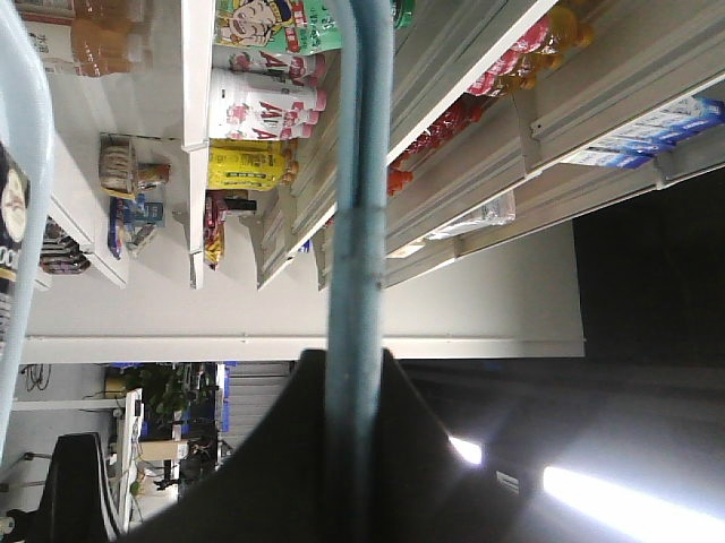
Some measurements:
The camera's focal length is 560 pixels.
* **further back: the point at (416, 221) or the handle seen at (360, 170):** The point at (416, 221)
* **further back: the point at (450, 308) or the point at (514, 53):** The point at (450, 308)
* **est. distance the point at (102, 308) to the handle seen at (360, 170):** 275cm
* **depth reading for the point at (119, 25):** 81cm
